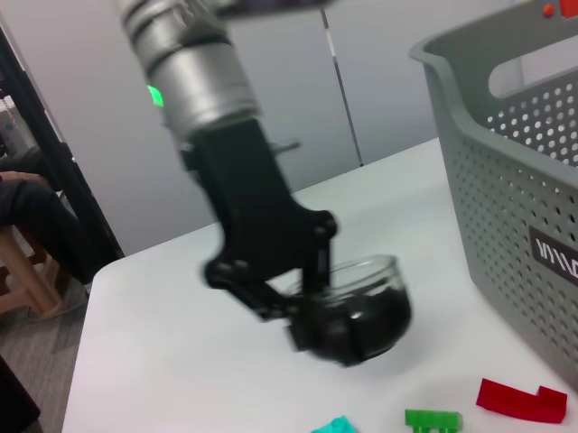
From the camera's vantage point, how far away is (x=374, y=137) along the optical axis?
0.838 m

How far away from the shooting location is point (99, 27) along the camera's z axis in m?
0.713

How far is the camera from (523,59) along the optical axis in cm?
77.8

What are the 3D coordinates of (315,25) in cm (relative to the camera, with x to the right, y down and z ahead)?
(2.9, -26.7, 75.5)

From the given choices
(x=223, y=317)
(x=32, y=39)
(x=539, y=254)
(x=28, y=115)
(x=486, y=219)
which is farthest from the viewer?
(x=28, y=115)

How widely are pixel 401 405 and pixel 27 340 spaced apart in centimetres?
205.3

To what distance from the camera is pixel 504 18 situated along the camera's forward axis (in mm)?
393

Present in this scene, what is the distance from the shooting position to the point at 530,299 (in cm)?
33.3

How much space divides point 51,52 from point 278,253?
0.566 m

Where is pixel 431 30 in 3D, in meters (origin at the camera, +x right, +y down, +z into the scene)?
(0.194, -0.269, 0.782)

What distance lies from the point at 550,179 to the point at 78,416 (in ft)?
1.299

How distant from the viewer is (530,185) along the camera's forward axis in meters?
0.279

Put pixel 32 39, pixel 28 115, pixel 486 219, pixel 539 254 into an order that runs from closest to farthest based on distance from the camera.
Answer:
pixel 539 254 → pixel 486 219 → pixel 32 39 → pixel 28 115

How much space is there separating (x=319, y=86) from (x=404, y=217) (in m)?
0.306

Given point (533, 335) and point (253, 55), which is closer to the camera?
point (533, 335)

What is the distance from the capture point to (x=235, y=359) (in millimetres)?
452

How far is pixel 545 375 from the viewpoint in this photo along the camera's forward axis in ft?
1.137

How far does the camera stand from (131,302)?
1.916ft

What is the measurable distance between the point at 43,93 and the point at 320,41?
381mm

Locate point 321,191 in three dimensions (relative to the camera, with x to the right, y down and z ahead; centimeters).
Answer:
(3.5, -3.5, 68.0)

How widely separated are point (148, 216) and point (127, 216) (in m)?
0.031

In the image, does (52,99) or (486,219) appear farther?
(52,99)
